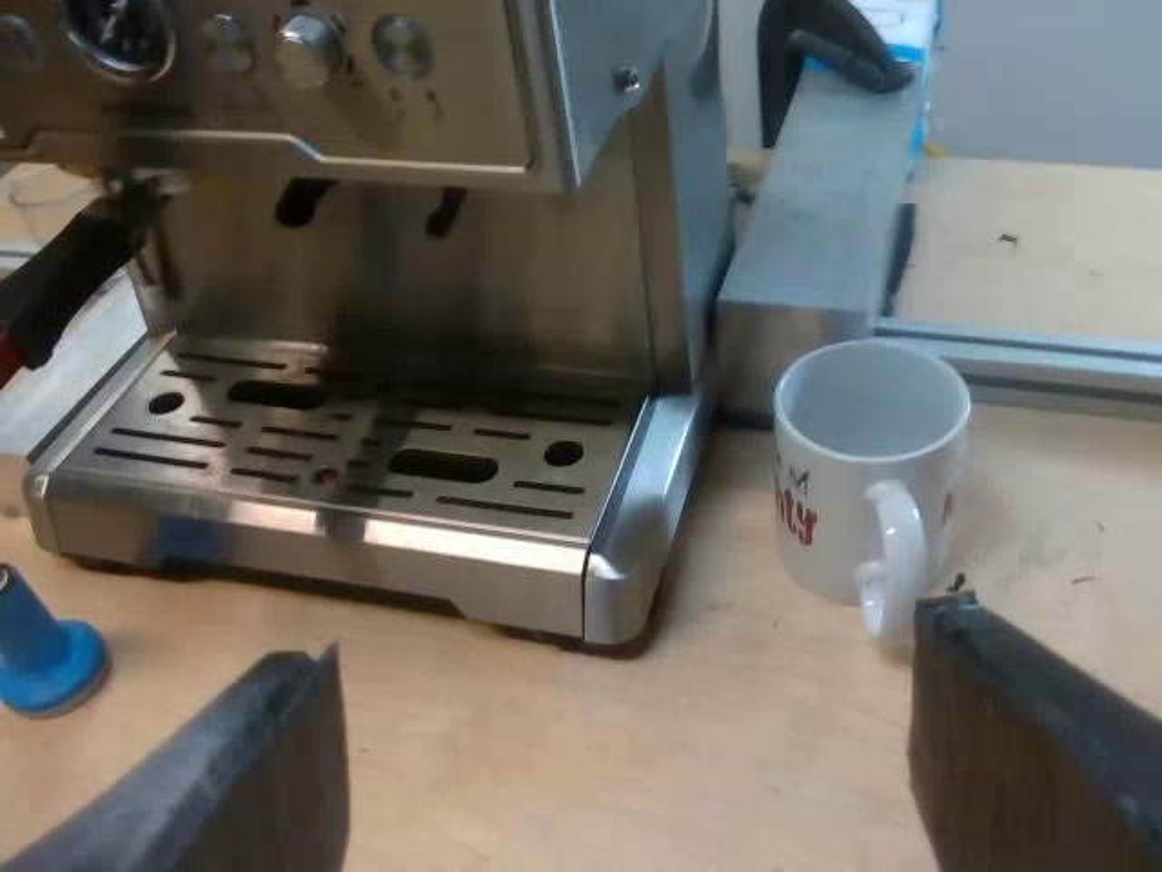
<question>Any idea how wide the white mug is? (in meters) A rough figure will do. Leave out the unit.</question>
<answer>0.08</answer>
<question>Which one is more distant from the lens: the white mug or the aluminium rail?</question>
<answer>aluminium rail</answer>
<question>what depth is the blue tamper at
(in meters) A rough figure will do. Leave out the unit.</question>
<answer>0.51</answer>
